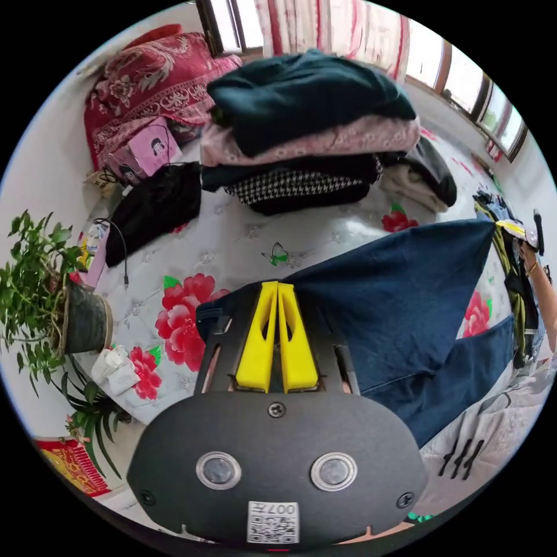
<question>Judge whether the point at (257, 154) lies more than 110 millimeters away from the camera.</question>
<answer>yes</answer>
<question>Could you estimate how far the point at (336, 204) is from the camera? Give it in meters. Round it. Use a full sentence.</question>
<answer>The point at (336, 204) has a depth from the camera of 0.37 meters.</answer>
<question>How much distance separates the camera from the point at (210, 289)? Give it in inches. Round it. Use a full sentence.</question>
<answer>From where the picture was taken, the point at (210, 289) is about 13 inches away.</answer>
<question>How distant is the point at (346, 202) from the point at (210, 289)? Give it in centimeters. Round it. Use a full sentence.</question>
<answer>The 3D distance between the point at (210, 289) and the point at (346, 202) comes to 38 centimeters.</answer>
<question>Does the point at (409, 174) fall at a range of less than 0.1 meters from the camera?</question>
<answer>no</answer>
